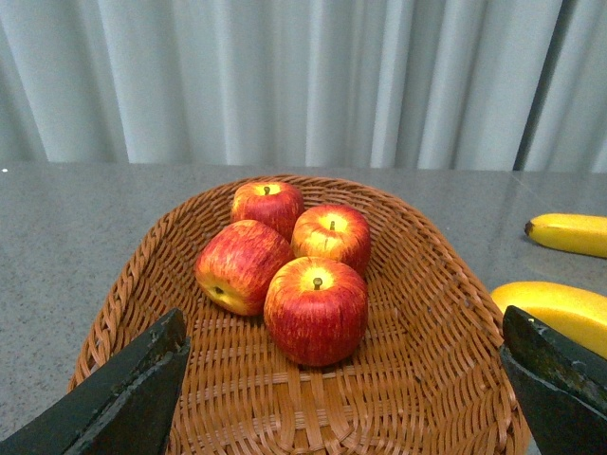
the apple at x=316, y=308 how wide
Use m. Approximately 0.067 m.
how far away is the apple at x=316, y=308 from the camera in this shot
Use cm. Approximately 22.6 cm.
